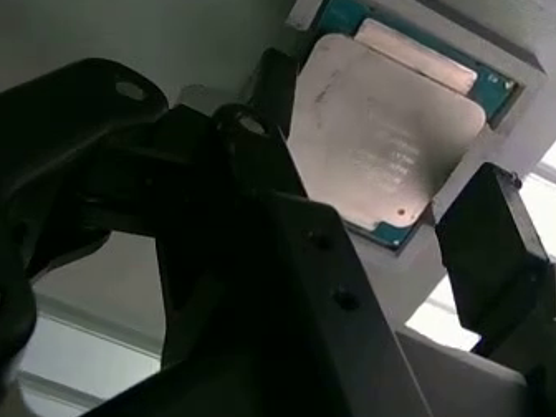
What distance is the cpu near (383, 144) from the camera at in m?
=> approx. 0.148 m
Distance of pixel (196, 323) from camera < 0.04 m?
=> no
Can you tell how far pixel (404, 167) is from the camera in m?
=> approx. 0.151 m
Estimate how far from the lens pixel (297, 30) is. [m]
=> approx. 0.152 m
